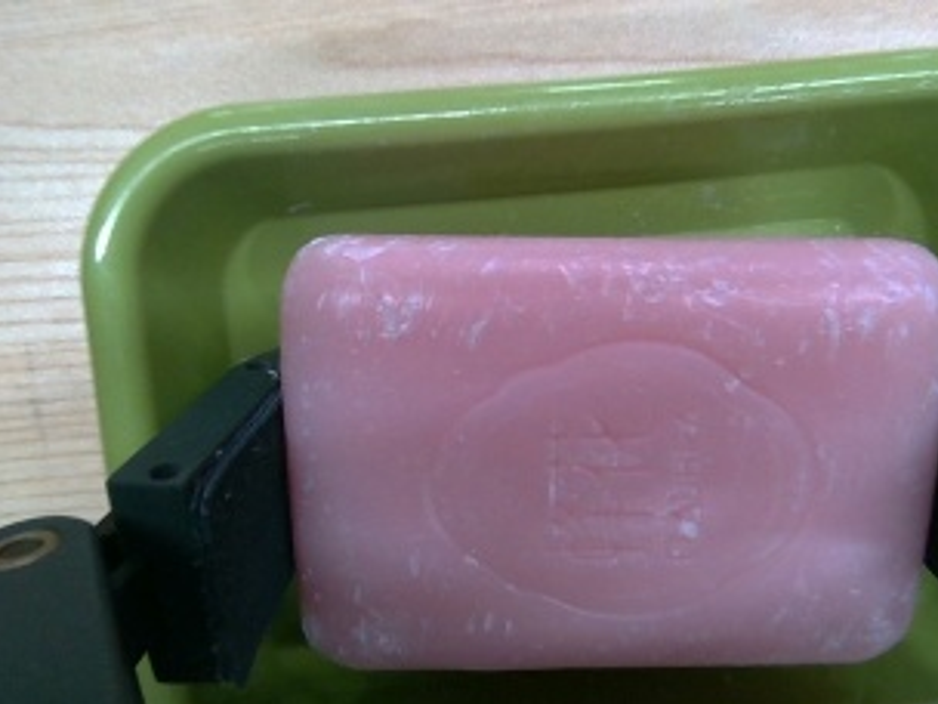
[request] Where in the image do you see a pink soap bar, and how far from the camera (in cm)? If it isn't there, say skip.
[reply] x=618, y=449, 7.3 cm
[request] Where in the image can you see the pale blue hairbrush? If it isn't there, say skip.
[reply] skip
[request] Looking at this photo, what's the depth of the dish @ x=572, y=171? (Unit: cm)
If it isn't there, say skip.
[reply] The camera sees the dish @ x=572, y=171 at a depth of 9.6 cm.
